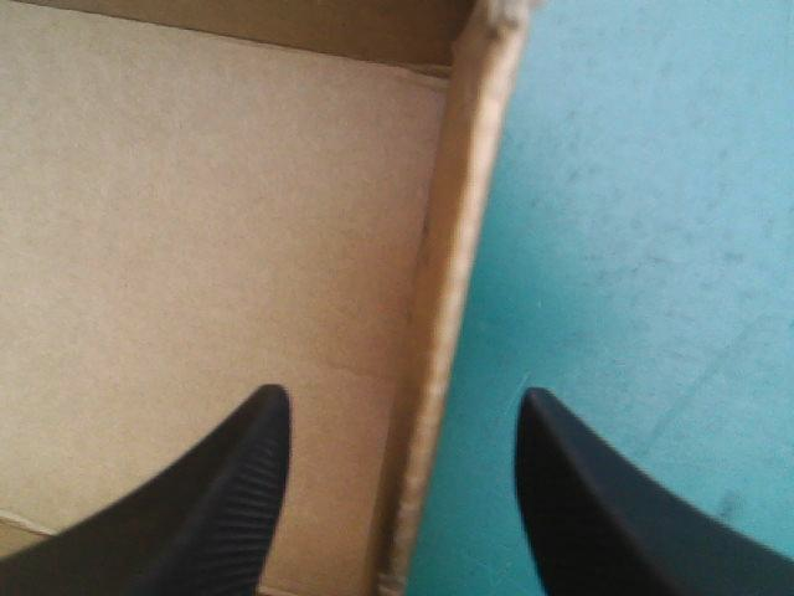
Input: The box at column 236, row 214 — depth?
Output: 0.192 m
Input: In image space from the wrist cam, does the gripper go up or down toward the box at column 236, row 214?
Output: Up
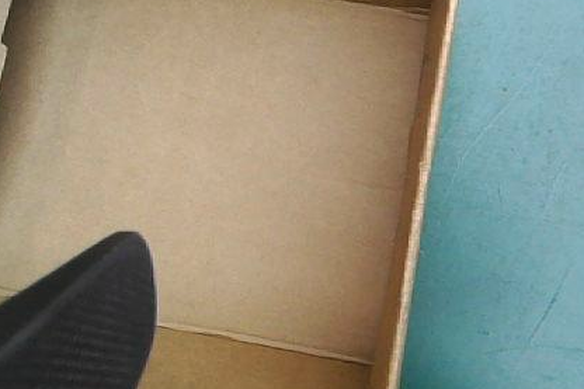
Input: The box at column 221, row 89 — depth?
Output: 0.356 m
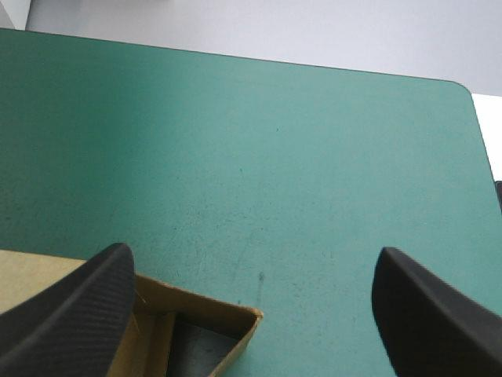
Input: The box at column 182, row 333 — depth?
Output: 0.414 m
